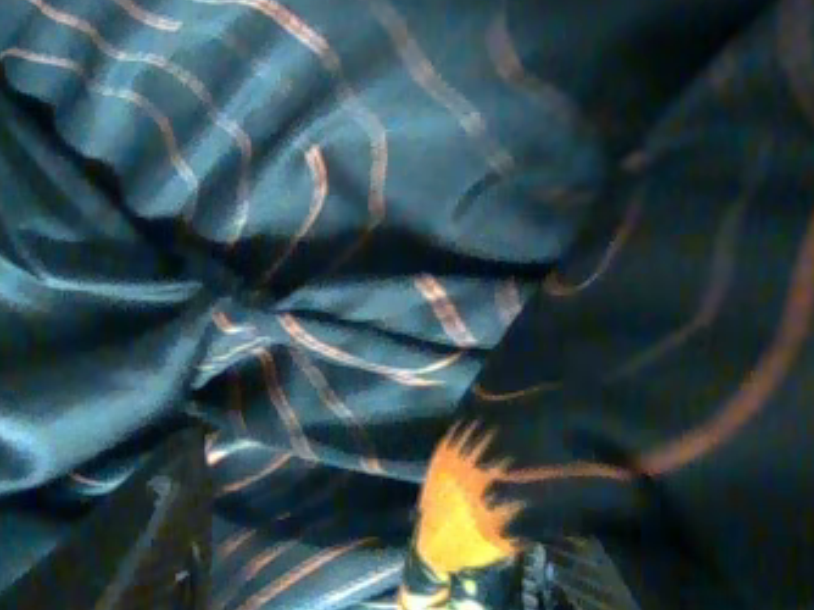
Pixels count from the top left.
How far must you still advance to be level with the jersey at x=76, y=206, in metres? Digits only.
0.084
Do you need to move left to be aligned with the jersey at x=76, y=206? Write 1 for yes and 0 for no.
1
